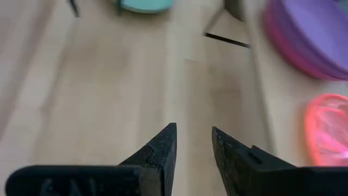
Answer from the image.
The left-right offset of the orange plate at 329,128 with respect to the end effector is 0.191 metres right.
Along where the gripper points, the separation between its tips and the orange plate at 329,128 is 0.106 metres.
